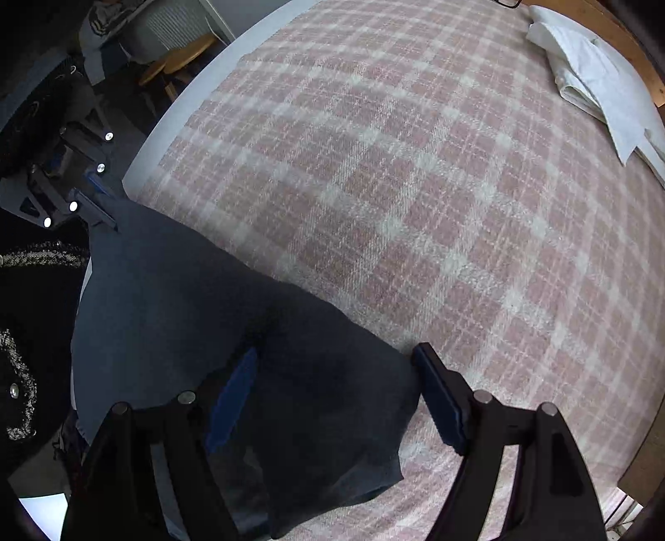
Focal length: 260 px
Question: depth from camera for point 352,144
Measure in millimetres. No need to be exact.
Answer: Roughly 146 mm

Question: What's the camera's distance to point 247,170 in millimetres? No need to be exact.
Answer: Roughly 166 mm

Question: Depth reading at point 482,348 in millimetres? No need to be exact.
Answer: Roughly 110 mm

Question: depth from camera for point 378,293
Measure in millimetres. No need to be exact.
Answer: Roughly 128 mm

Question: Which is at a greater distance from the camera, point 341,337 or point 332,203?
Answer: Point 332,203

